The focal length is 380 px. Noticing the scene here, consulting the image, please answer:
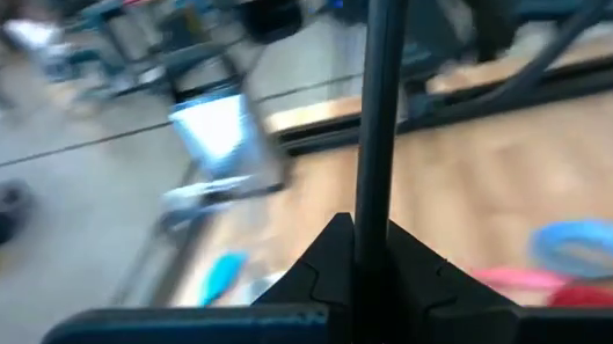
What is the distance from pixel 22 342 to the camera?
185.1 cm

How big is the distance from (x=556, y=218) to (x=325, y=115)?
44.5 centimetres

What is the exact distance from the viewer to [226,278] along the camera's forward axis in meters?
0.491

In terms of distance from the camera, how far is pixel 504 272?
1.223ft

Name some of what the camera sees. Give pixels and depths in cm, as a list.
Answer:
- black handle [377,90]: 6.8 cm

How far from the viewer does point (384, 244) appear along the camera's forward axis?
76 millimetres

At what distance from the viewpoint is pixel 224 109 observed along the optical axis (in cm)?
53.8

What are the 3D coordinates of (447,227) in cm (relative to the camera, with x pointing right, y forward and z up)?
(17.0, 44.2, -6.7)

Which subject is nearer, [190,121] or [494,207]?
[494,207]

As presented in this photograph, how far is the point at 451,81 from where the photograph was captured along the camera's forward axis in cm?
67.3

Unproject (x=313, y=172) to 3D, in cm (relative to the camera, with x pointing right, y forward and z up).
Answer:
(1.2, 62.2, 0.0)

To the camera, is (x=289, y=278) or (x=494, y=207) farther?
(x=494, y=207)

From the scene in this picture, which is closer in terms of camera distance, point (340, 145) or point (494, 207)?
point (494, 207)

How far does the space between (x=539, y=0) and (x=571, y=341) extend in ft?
2.749

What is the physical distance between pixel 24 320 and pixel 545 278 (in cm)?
239.9

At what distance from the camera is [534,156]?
477 mm

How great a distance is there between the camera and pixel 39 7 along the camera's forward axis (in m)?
3.777

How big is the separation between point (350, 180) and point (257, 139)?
0.153 m
